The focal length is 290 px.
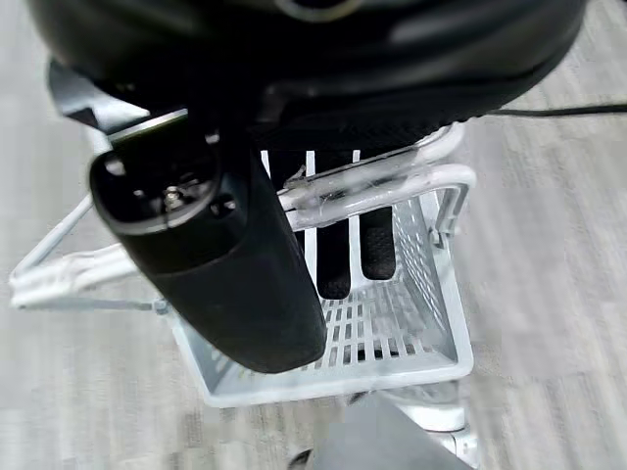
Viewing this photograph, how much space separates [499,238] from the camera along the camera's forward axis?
0.64 m

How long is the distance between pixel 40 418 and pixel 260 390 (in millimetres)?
624

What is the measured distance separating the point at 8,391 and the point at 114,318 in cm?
26.7

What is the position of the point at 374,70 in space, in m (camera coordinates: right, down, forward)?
(0.011, -0.029, 0.049)

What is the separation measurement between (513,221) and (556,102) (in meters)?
0.34

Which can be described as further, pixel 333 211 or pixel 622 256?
pixel 622 256

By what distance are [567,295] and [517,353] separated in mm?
169

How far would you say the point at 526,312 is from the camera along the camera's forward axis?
0.61 m

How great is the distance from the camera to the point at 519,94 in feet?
0.21

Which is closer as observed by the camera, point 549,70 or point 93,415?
point 549,70

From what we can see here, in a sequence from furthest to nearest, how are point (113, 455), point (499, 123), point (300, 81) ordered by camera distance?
point (499, 123) > point (113, 455) > point (300, 81)

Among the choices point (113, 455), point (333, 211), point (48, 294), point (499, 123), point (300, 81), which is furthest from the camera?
point (499, 123)

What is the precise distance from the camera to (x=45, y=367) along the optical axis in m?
0.62

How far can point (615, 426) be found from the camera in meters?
0.57

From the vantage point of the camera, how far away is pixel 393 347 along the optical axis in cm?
33.8

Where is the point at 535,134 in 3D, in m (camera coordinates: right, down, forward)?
(0.527, -0.256, 0.693)

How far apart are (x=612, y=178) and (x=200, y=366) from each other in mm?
930

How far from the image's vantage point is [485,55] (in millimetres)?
50

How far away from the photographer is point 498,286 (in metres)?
0.62

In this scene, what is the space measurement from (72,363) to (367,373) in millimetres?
656

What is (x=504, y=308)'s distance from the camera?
2.011 ft

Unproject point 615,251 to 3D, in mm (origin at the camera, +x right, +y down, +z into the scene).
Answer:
(665, 18, 636)
